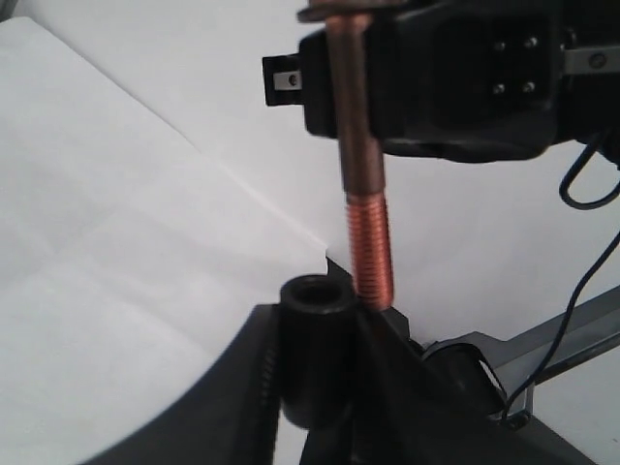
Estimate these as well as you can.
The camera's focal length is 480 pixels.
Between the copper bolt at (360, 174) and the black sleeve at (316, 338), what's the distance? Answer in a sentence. The vector from the copper bolt at (360, 174) to the black sleeve at (316, 338) has a length of 1.4 in.
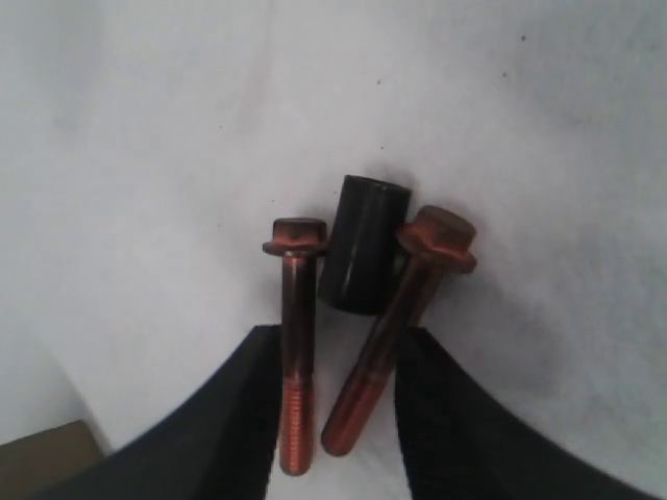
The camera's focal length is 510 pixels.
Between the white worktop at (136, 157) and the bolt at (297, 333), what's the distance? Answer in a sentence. The vector from the white worktop at (136, 157) to the bolt at (297, 333) has a length of 3.9 in.
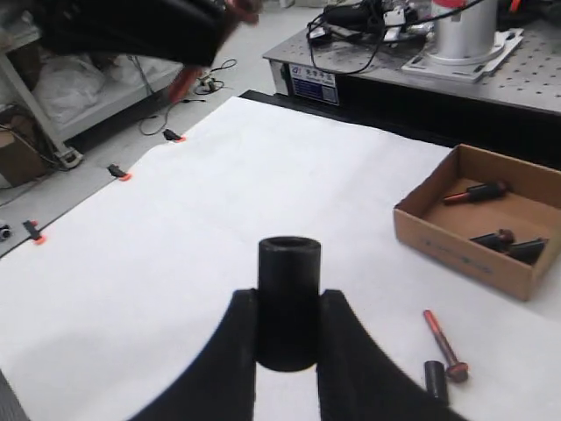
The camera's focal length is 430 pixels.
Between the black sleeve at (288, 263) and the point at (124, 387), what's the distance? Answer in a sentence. The vector from the black sleeve at (288, 263) to the point at (124, 387) has a length of 16.3 in.
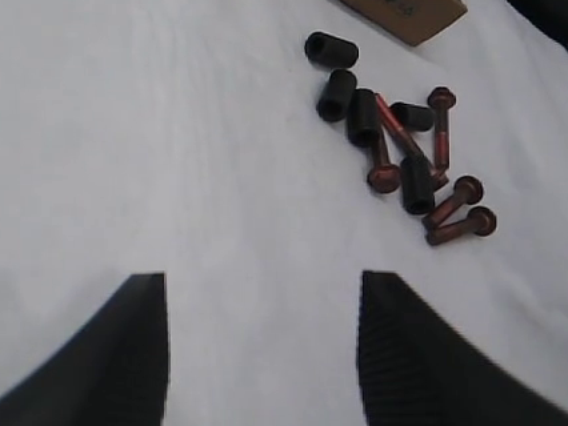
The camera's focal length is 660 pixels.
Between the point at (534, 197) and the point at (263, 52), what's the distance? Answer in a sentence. The vector from the point at (534, 197) to the point at (263, 52) has a length of 12.0 in.
